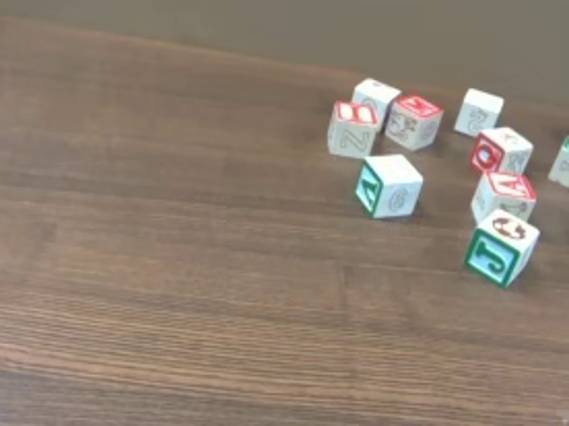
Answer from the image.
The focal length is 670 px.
Prompt: How wide is the ball cube @ 390,180, for grasping purposes? (Unit: cm)
Response: 4.0 cm

Prompt: please estimate depth for the ball cube @ 390,180
(Unit: cm)
Response: 41.5 cm

Prompt: How long would a straight line from the red-lettered cube @ 413,116 to the ball cube @ 390,180 be? (Unit: cm)
Response: 10.4 cm

Prompt: Give me the range from the camera to the red-lettered cube @ 413,116. (Unit: cm)
Response: 50.5 cm

